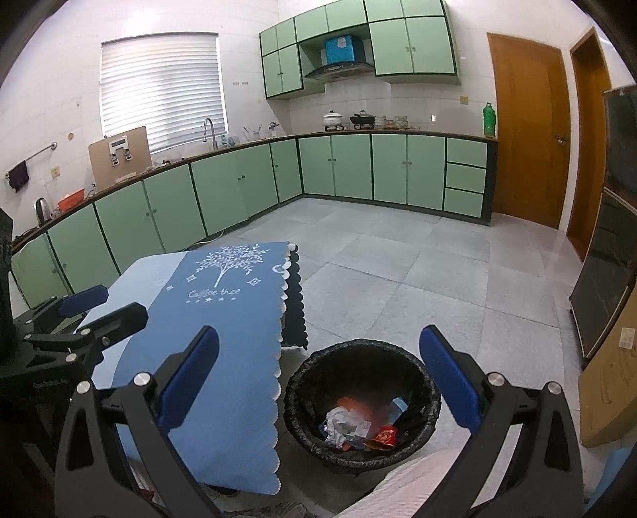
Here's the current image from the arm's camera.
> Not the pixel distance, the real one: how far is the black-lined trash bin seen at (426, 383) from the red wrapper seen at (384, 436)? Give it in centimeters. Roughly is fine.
That's roughly 21 centimeters.
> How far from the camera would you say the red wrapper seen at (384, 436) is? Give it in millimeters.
It's 507 millimeters away.
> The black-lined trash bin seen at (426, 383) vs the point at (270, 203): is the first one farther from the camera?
no
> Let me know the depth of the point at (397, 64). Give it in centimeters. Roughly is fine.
Estimated at 159 centimeters.
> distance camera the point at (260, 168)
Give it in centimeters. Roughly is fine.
Around 226 centimeters.
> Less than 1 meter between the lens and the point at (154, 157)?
no
